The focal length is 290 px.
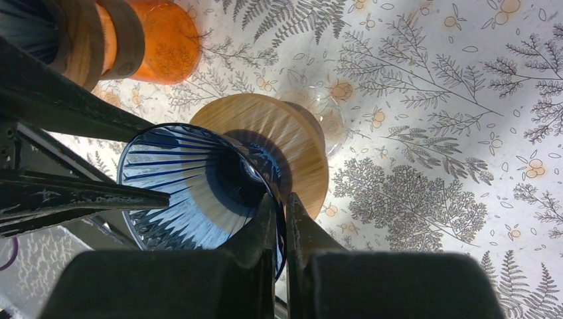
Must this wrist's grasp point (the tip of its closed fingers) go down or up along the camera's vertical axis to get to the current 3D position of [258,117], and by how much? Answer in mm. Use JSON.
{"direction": "up", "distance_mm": 45}

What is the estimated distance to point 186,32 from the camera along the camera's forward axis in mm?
314

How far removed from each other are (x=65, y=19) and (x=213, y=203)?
160mm

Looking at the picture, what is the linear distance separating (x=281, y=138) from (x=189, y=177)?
0.059 meters

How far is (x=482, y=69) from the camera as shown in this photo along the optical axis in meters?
0.246

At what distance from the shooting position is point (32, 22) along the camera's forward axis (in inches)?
6.92

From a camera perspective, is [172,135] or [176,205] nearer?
[172,135]

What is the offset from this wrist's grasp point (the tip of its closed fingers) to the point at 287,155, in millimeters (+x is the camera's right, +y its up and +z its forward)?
(3, 23, 20)

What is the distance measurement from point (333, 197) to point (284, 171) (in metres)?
0.170

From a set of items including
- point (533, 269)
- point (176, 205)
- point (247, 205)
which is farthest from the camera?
point (533, 269)

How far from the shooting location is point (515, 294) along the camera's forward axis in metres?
0.298

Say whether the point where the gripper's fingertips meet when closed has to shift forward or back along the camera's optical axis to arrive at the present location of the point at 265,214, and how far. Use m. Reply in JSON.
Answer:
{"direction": "back", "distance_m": 0.042}

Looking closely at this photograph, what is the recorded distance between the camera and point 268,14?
28.7 centimetres

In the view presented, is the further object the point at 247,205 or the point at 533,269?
the point at 533,269

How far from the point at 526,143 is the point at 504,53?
0.082 metres

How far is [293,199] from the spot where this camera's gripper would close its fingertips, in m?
0.023

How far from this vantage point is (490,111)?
0.833 feet

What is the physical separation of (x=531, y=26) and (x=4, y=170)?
0.339m

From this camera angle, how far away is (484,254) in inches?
11.60

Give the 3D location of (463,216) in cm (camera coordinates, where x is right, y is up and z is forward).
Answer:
(18.2, -5.4, 28.9)

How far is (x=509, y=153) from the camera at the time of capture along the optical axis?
259mm

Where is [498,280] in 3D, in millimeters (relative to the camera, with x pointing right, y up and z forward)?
(225, -123, 299)

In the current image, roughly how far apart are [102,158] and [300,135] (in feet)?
1.245

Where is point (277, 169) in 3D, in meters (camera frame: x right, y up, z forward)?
(-0.004, -0.004, 0.169)

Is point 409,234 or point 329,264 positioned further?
point 409,234

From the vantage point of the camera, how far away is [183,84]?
342mm

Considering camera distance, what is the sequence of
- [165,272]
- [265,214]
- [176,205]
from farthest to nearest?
1. [176,205]
2. [265,214]
3. [165,272]
